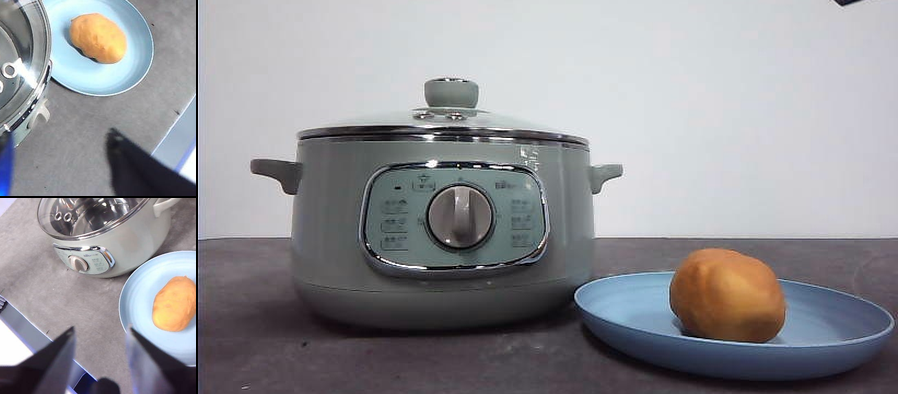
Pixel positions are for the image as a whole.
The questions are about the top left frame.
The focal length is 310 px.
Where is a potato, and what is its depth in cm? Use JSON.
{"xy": [97, 37], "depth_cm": 44.7}
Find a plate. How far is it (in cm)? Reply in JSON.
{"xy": [138, 42], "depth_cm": 51.8}
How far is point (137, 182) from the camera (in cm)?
9.4
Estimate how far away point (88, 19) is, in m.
0.458
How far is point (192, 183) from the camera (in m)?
0.087
